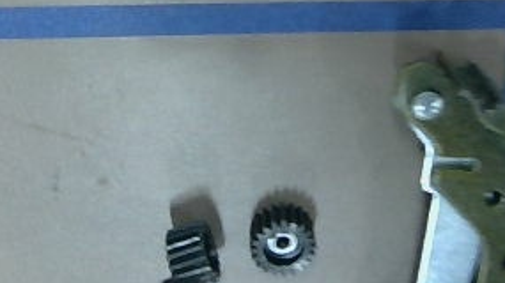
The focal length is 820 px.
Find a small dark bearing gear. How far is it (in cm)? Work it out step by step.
Position in the image: (284, 246)
Opposite edges: (282, 204), (282, 273)
Size in pixels = 273 − 204 = 69 px
Real size ≈ 2.3 cm
Depth = focal length × real size ÷ size in pixels = 820 × 2.3 ÷ 69 = 27.3 cm
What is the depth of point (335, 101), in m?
0.254
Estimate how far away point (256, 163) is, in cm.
25.9
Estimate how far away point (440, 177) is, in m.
0.250
